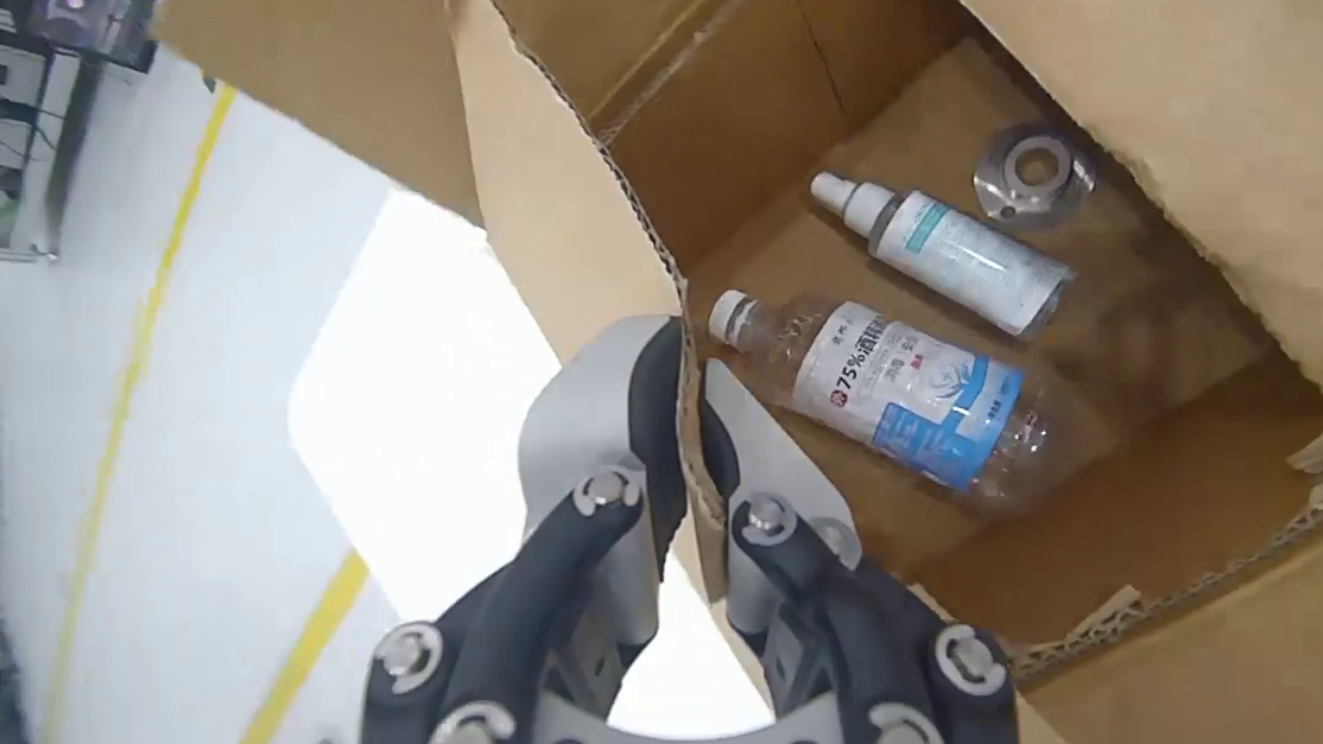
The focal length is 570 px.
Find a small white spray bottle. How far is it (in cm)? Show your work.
Pixel: (960, 252)
Edge pixels: (816, 177), (1053, 309)
Apparent size = √((1053 − 816)² + (309 − 177)²) = 271 px
Real size ≈ 13.4 cm
Distance from the camera = focal length × real size ÷ apparent size = 570 × 13.4 ÷ 271 = 28.2 cm
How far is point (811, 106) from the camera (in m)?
0.275
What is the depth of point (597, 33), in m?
0.200
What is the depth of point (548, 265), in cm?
14.9
